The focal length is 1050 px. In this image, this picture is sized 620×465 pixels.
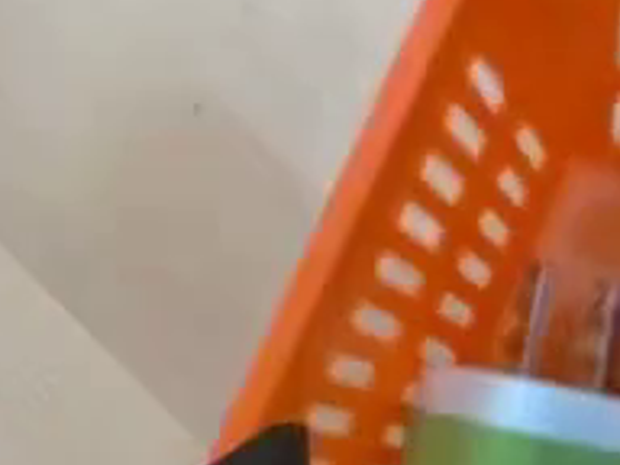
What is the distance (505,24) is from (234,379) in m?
0.083

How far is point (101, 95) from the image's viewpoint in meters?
0.205

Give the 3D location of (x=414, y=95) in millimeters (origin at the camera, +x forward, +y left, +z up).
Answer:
(121, -12, 16)

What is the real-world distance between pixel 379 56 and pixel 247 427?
0.090 meters

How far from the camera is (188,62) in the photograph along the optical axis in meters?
0.201

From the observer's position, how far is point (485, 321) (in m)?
0.164

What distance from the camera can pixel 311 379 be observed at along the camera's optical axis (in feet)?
0.410

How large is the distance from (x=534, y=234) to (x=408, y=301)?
37 mm

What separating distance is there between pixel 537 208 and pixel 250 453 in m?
0.085

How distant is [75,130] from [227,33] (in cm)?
3.4

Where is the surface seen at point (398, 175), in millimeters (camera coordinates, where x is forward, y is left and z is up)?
(125, -11, 7)

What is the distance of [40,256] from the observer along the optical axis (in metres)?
0.202

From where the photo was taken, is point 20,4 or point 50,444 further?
point 20,4

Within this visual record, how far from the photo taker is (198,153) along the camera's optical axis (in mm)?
196

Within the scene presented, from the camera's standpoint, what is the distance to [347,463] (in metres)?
0.139

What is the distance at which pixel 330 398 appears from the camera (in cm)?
13.1

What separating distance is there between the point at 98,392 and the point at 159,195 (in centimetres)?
3.7

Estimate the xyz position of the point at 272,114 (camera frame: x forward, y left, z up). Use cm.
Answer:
(19.3, 0.6, 2.1)

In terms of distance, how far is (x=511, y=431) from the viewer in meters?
0.124
